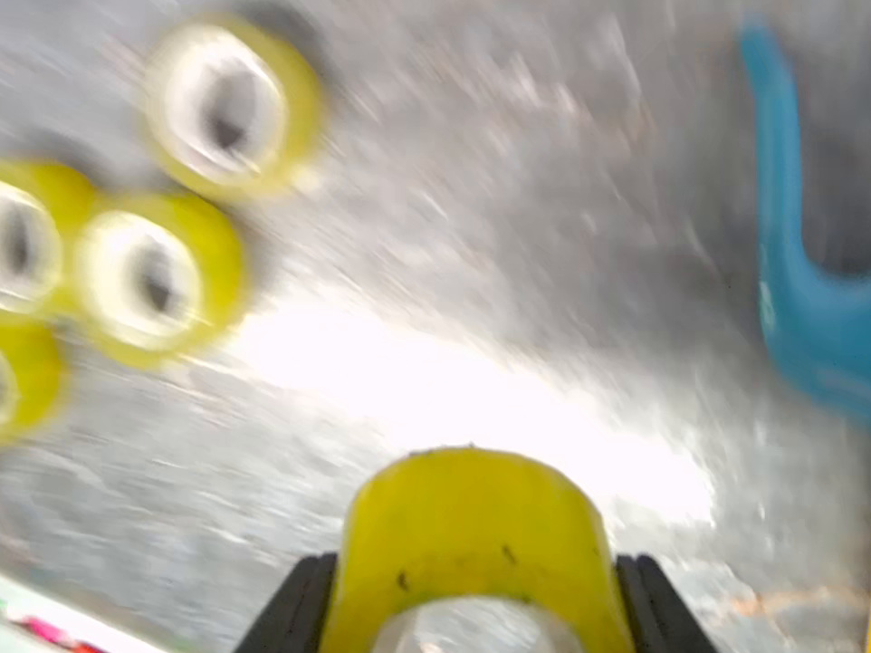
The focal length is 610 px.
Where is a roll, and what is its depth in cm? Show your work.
Location: (473, 523)
Endpoints: (325, 626), (628, 629)
Span in pixels = √((628 - 325)² + (629 - 626)²) = 303 px
Physical span ≈ 3.7 cm
Distance = focal length · physical span / span in pixels = 610 · 3.7 / 303 = 7.4 cm
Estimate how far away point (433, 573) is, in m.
0.072
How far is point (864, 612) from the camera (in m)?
0.167
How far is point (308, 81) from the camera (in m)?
0.171
